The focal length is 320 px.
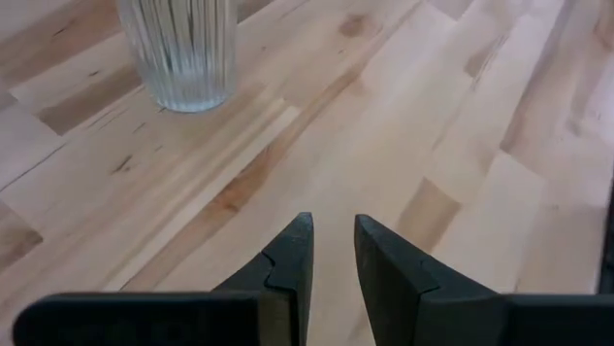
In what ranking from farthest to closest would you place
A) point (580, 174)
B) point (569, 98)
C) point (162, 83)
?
point (569, 98)
point (580, 174)
point (162, 83)

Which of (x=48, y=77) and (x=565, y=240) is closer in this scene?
(x=48, y=77)

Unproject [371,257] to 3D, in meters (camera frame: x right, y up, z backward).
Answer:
(0.019, -0.024, -0.091)

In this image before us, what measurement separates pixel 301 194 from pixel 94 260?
0.11 m

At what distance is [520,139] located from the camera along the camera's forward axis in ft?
0.85

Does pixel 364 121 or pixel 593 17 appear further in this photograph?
pixel 593 17

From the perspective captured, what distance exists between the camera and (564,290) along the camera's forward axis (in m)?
0.20

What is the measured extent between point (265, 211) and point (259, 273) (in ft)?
0.39

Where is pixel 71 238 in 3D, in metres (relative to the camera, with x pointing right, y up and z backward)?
(-0.117, -0.032, -0.154)

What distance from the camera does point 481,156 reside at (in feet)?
0.79

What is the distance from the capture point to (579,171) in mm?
256

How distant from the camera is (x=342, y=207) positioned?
0.640 feet

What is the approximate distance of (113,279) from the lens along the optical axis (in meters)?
0.15

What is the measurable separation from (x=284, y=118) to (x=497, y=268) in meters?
0.17

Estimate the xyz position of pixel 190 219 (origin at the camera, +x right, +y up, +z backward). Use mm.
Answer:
(-64, -25, -172)

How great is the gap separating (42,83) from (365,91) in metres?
0.21

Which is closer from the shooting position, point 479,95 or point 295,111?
point 295,111

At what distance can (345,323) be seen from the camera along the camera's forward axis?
0.17 m

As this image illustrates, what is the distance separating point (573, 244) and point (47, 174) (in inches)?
13.26

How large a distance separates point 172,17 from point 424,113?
7.34 inches

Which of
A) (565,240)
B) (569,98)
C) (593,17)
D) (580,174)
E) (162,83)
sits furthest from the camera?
(593,17)

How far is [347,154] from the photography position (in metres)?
0.21

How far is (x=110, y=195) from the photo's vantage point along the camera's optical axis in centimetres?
16.8
